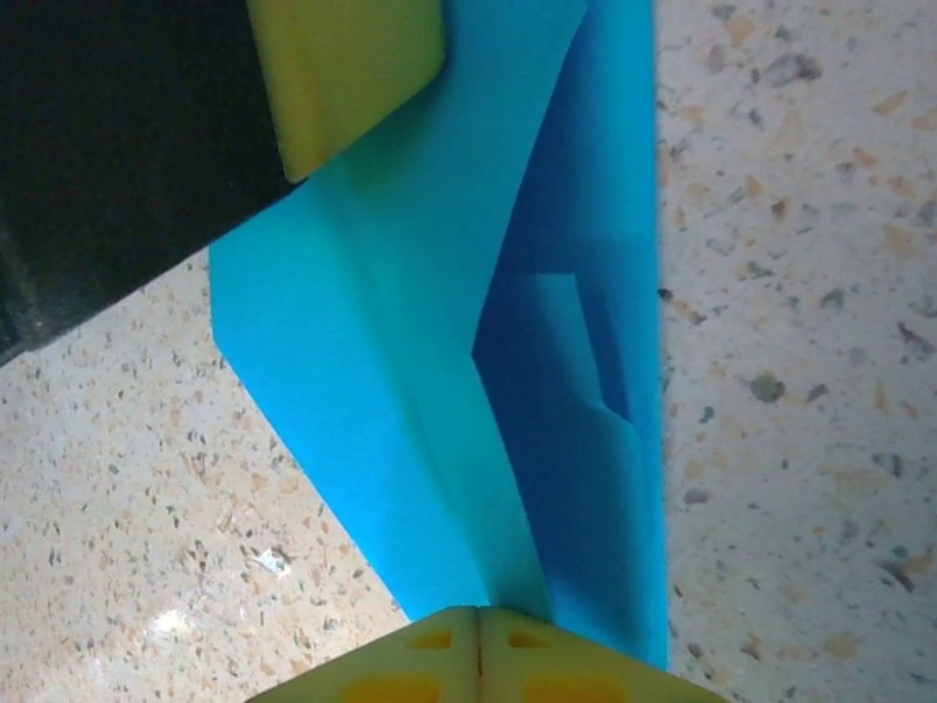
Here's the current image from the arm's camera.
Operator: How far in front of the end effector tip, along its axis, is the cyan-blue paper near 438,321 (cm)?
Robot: Roughly 2.7 centimetres.
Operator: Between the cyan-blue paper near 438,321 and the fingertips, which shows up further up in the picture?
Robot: The cyan-blue paper near 438,321.
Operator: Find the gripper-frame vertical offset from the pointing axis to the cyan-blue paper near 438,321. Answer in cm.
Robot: Up by 3.9 centimetres.
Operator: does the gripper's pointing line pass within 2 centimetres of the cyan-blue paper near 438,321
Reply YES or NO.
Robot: NO.
